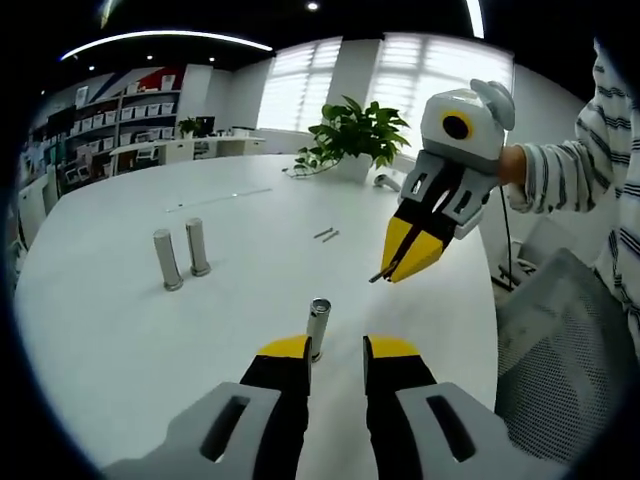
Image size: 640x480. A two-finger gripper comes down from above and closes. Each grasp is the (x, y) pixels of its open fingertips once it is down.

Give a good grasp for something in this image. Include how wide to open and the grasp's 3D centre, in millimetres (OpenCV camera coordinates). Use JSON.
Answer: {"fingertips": [[153, 255], [180, 261]], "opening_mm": 39, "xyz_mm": [-175, 15, 171]}

